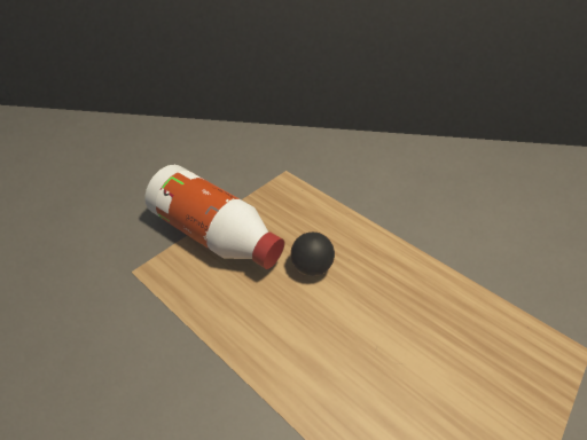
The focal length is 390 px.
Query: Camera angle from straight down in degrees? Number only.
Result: 45
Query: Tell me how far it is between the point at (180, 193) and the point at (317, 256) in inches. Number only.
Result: 5.3
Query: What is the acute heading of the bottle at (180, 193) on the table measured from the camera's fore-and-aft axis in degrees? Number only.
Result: 57
